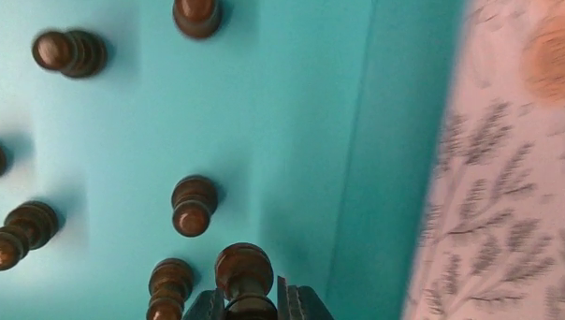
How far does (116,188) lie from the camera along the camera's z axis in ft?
0.435

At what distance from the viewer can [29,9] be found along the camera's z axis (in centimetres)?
11.7

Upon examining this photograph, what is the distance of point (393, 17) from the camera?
13.8cm

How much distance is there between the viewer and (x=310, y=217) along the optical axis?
147mm

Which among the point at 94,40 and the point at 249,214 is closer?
the point at 94,40

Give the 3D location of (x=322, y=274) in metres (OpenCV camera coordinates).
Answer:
(0.015, 0.043, 0.153)

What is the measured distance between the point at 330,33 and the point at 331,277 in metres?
0.088

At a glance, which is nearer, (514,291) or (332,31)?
(332,31)

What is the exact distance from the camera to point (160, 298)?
12.1 centimetres

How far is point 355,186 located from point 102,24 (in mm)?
101

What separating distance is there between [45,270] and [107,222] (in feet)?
0.094

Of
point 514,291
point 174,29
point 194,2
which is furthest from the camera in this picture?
point 514,291

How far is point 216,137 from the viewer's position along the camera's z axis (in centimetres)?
13.5

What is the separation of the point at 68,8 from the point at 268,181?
0.277ft

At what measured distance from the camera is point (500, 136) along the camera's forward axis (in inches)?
6.12

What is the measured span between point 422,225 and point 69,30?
0.455 feet

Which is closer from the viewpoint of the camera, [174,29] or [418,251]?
[174,29]

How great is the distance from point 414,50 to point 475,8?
0.026m

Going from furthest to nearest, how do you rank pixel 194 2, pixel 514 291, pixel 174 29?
1. pixel 514 291
2. pixel 174 29
3. pixel 194 2

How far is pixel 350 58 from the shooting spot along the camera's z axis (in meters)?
0.138

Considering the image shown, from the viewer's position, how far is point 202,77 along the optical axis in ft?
0.428

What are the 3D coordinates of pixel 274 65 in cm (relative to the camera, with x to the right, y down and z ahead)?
(-0.3, -3.1, 13.4)

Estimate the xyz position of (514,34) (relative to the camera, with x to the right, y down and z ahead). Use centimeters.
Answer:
(8.1, -4.4, 14.8)
